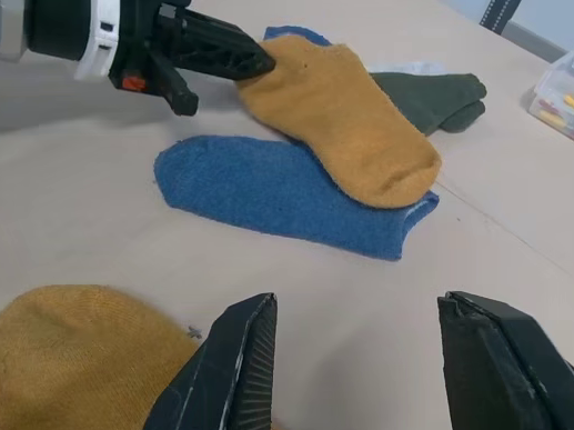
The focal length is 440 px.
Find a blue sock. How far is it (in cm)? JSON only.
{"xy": [262, 186], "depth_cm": 25.2}
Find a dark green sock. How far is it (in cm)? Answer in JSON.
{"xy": [435, 102], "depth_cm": 35.0}
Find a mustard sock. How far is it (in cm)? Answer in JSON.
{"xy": [319, 97], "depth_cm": 30.4}
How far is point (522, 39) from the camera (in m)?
0.711
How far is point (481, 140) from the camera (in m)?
0.383
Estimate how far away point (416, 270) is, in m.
0.253
